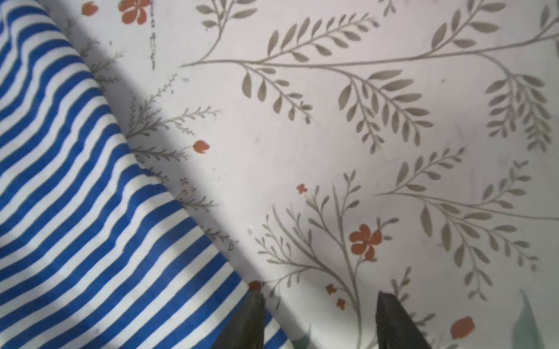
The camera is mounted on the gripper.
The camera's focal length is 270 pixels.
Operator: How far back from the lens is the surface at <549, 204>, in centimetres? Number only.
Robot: 9.2
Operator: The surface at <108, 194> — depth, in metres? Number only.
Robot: 0.132
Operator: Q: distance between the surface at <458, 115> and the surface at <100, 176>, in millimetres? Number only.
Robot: 153
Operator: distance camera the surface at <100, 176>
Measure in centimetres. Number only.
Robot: 13.2
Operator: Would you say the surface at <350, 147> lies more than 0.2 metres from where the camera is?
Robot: No.
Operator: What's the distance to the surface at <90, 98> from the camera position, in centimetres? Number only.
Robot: 13.0
